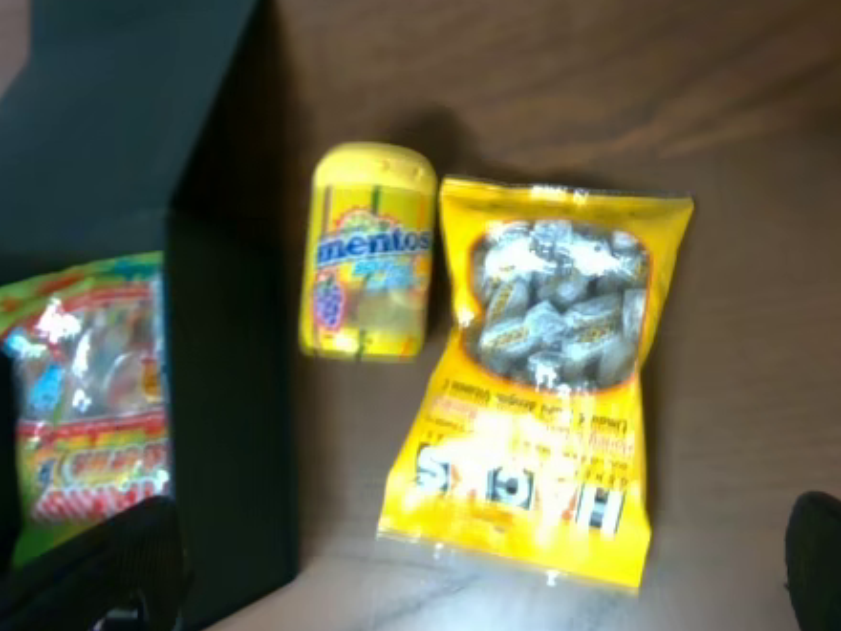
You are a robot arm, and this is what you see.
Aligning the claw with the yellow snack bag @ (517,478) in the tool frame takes 0.016 m right and 0.098 m down.
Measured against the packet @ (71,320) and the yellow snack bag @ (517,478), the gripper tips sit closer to the yellow snack bag.
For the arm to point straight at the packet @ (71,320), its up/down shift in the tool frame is 0.073 m down.
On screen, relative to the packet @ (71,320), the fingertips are lower.
